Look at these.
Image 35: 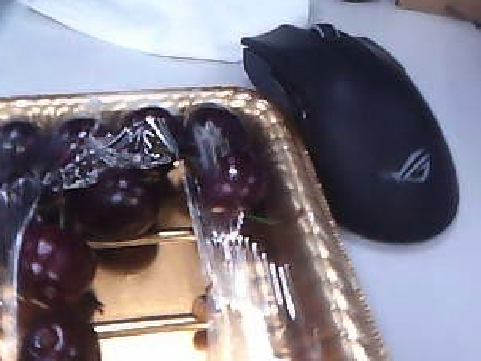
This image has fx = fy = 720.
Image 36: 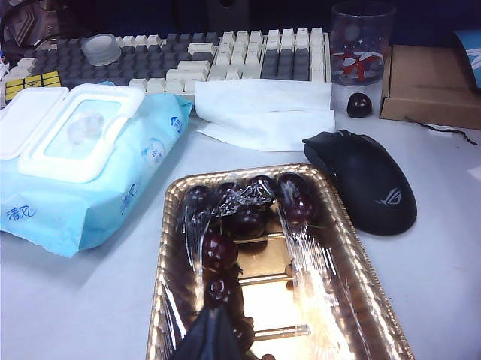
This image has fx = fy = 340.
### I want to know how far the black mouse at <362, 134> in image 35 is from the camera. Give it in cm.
28.7

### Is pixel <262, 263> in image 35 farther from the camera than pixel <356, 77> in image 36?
no

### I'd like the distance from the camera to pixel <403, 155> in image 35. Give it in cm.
28.5

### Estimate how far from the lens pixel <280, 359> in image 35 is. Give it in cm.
23.8

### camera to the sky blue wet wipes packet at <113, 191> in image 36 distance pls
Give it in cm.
27.1

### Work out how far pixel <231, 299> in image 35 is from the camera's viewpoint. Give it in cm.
24.6

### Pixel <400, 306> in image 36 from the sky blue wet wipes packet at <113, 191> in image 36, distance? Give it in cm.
22.4

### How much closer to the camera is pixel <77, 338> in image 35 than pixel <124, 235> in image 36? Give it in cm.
6.9

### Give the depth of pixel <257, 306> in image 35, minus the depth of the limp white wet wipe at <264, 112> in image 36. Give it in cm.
-13.5

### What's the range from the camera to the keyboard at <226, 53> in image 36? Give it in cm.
45.2

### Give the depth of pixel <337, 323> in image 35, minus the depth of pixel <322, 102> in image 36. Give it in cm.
-14.8

